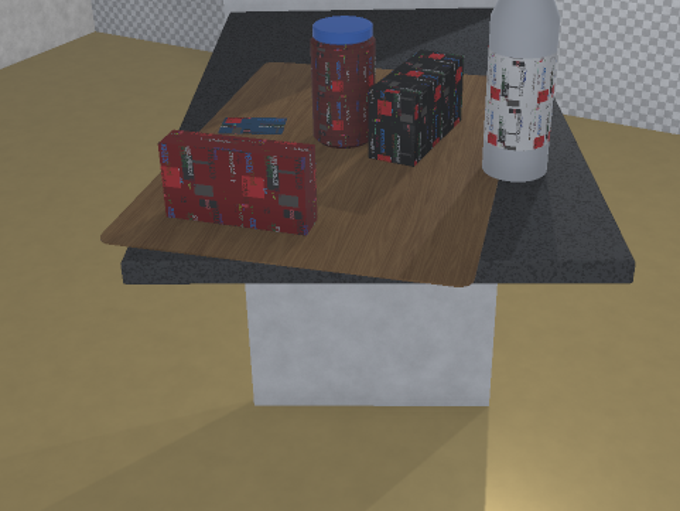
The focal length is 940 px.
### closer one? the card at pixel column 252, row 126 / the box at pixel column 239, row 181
The box.

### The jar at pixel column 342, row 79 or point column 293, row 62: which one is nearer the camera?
The jar at pixel column 342, row 79.

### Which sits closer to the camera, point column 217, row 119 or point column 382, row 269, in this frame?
Point column 382, row 269.

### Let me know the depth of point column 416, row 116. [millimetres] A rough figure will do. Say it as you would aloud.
One thousand one hundred three millimetres.

